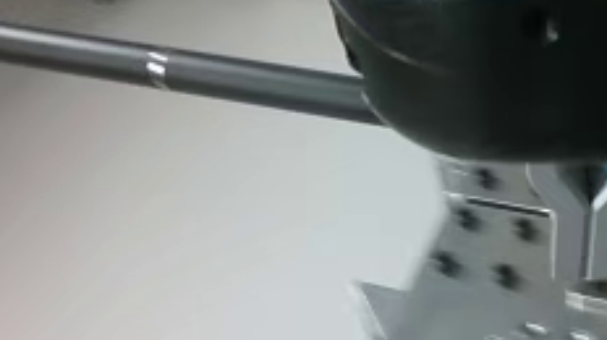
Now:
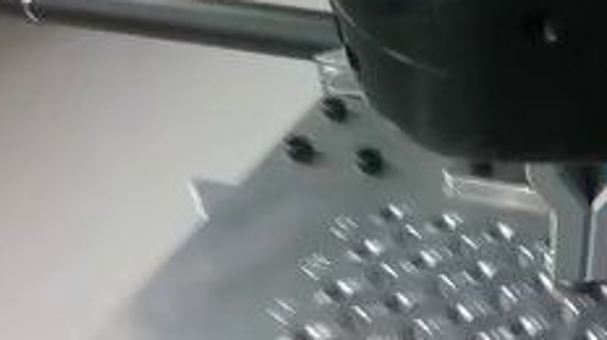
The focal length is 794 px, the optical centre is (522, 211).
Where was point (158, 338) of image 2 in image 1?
out of view
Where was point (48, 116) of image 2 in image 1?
[118, 98]
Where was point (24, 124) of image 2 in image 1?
[96, 106]
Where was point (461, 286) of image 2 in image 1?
out of view
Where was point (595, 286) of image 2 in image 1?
out of view
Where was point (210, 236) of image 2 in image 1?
out of view
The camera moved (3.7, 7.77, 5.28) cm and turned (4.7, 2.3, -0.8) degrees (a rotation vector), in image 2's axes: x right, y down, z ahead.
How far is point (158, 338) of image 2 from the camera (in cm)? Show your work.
Same point in image 1: out of view, so can't triangulate
Depth by eye ≈ 23.6 cm
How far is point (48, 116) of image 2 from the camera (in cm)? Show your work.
Same point in image 1: (118, 98)
Lens distortion: small
Corrected for the turn = (118, 98) rotated by (-4.7, -2.3, 0.8) degrees = (82, 156)
Shift in y = 156 − 116 = 40 px
Pixels from centre = 156 − 211 = -55 px
Depth = (focal length × move down − pixels from centre × move ahead) / shift = (794 × 7.77 − (-55) × 5.28) / 40 = (6169.38 − (-290.4)) / 40 = 6459.78 / 40 = 161.5 cm
